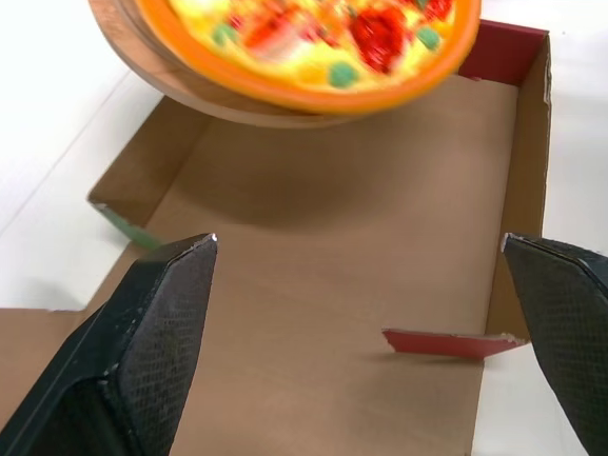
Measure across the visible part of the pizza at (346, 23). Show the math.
Physical span ≈ 12.8 cm
Edges: (182, 23), (452, 23)
Span in pixels = 452 - 182 = 270 px
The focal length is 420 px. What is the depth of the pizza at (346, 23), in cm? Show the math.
Distance = focal length · physical span / span in pixels = 420 · 12.8 / 270 = 19.9 cm
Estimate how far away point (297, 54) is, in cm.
18.3
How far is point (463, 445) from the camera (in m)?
0.198
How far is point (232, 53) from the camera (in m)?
0.178
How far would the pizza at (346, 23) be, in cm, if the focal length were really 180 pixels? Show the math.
Distance = focal length · physical span / span in pixels = 180 · 12.8 / 270 = 8.5 cm
